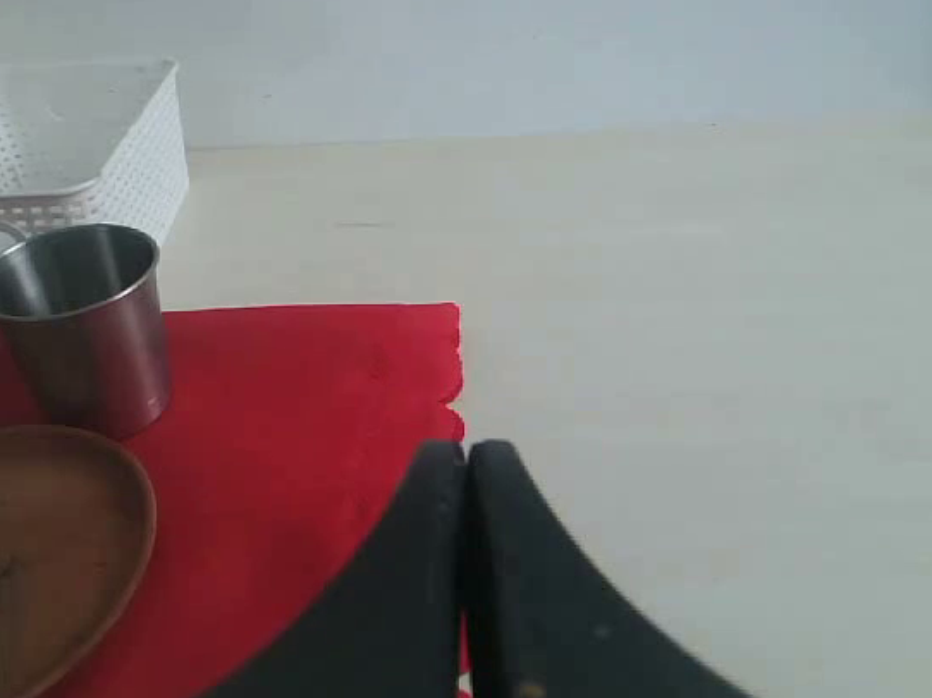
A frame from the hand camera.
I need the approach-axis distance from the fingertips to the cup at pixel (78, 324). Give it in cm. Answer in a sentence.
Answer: For the fingertips to be even with the cup at pixel (78, 324), the arm must advance 22.1 cm.
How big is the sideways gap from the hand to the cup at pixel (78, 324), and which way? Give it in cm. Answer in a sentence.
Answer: To be in line with the cup at pixel (78, 324), the fingertips should slide 15.6 cm left.
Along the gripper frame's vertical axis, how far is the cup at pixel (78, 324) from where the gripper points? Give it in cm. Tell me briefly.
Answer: Move 7.0 cm down.
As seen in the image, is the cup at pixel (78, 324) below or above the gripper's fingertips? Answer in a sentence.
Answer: In the image, the cup at pixel (78, 324) is above the gripper's fingertips.
